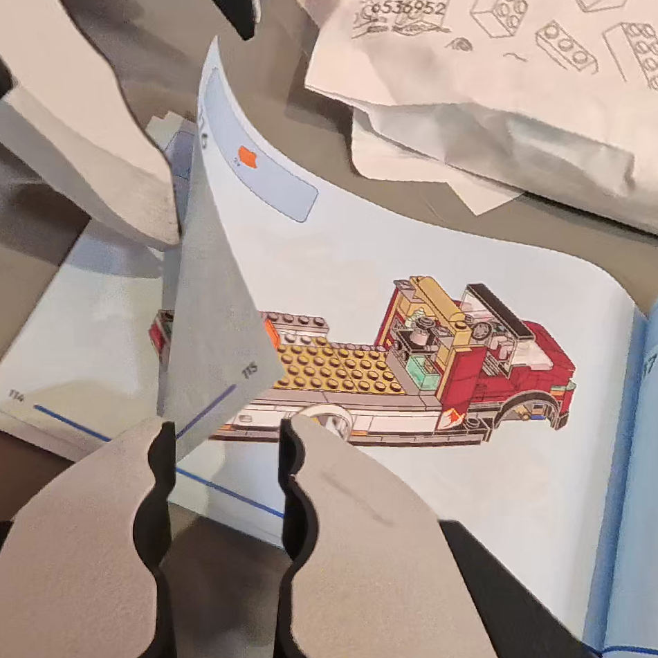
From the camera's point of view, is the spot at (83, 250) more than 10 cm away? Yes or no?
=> yes
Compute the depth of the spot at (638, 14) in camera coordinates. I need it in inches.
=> 9.1 in.
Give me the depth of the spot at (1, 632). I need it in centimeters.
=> Depth: 6.0 cm.
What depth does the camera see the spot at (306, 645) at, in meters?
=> It's roughly 0.065 m from the lens.
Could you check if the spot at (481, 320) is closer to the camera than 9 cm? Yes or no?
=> no
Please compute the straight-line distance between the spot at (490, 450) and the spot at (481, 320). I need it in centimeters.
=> My estimate is 4.8 cm.
